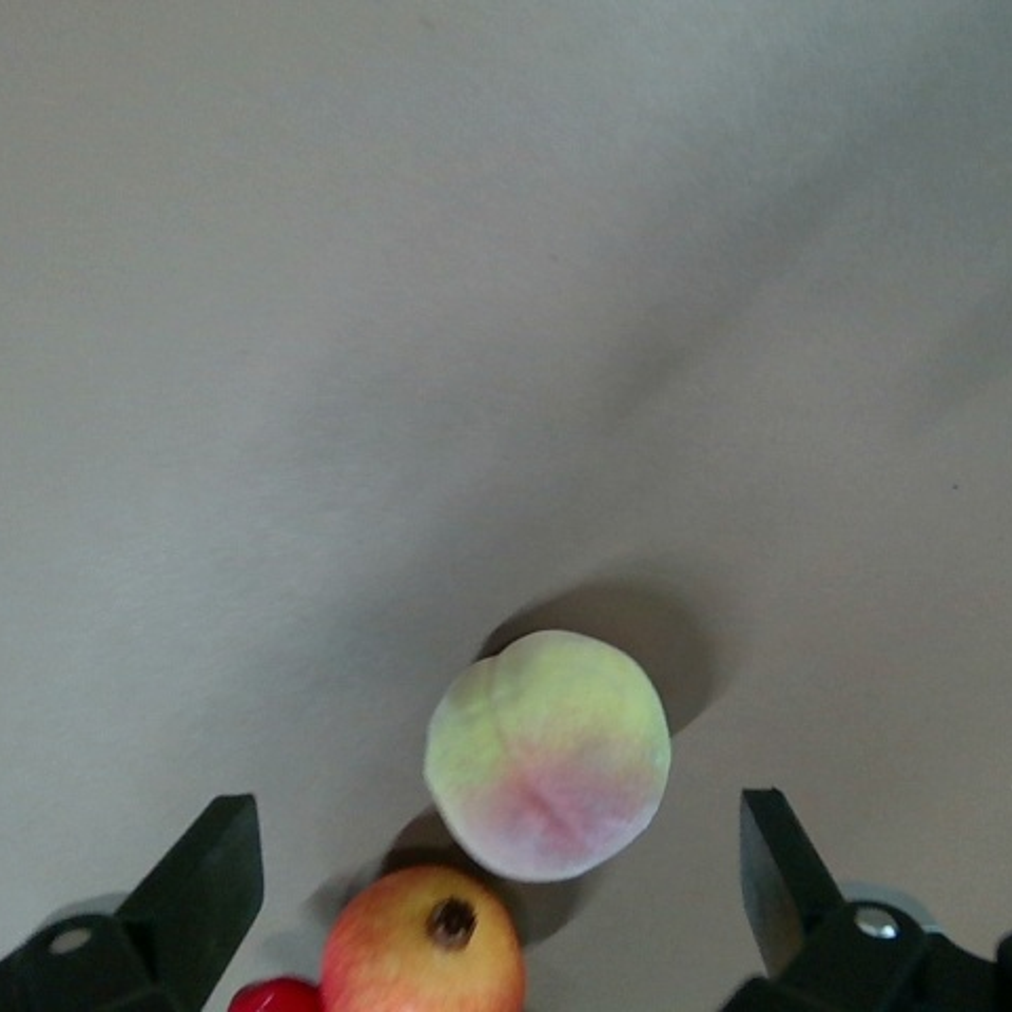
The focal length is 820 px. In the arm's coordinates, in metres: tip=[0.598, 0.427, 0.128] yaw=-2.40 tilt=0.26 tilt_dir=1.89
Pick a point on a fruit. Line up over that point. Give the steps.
Fruit: at (547, 757)
Spot straight below the gripper: (558, 562)
Error right in the image: about 0.002 m
Error up in the image: about -0.036 m
Image right, in the arm's axes = (cos(yaw), sin(yaw)) = (cos(-2.40), sin(-2.40)) = (-0.737, -0.675)
Image up, in the arm's axes = (-sin(yaw), cos(yaw)) = (0.675, -0.737)
Move = error right * image right + error up * image up = 0.002 * (-0.737, -0.675) + (-0.036) * (0.675, -0.737) = (-0.026, 0.025) m
New position = tip + move = (0.598, 0.427) + (-0.026, 0.025) = (0.572, 0.452) m
Distance to move = sqrt((-0.026)^2 + 0.025^2) = 0.036 m
Lined up to begin with (within 0.02 m)? 0.036 >= 0.02, so no
